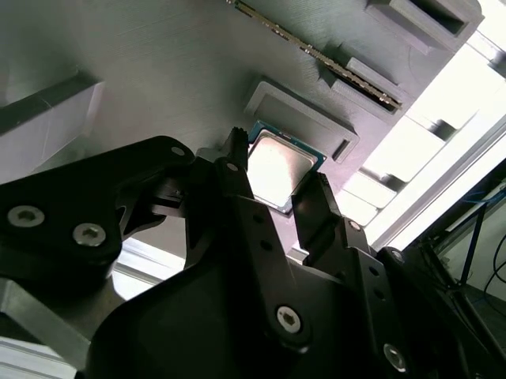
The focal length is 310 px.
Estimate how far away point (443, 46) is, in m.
0.124
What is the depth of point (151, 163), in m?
0.098
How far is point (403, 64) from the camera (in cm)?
14.9
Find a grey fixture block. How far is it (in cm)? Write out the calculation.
Location: (273, 104)
Edge pixels: (251, 93), (353, 147)
Size in pixels = √((353 − 251)² + (147 − 93)²) = 115 px
Actual size ≈ 5.9 cm
Depth = focal length × actual size ÷ size in pixels = 310 × 5.9 ÷ 115 = 15.9 cm
